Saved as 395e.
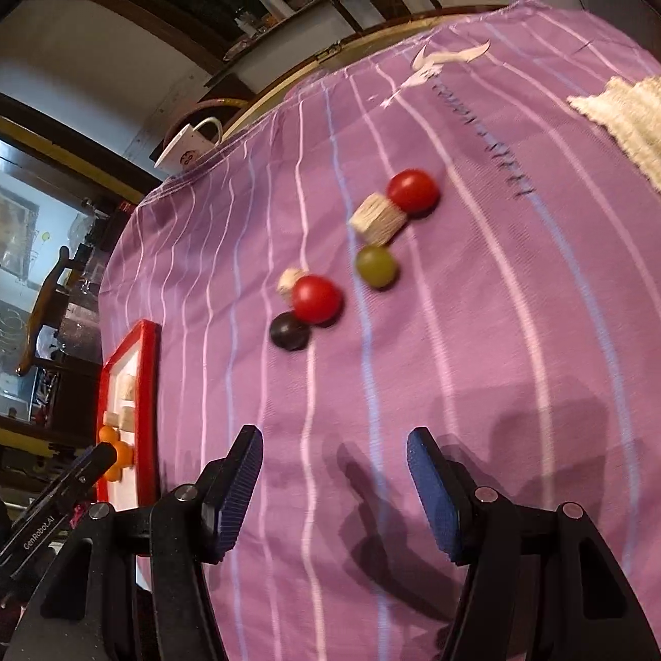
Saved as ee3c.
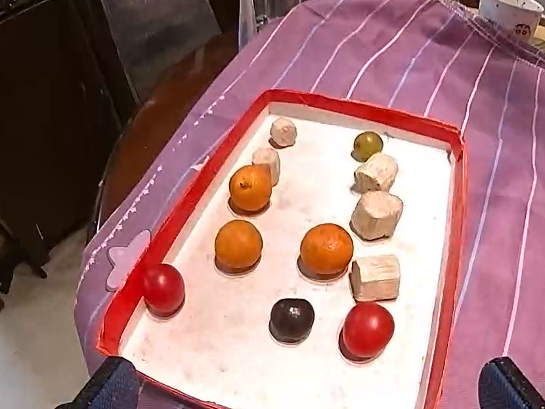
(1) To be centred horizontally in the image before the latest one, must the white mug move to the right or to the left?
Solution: right
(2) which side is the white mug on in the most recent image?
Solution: right
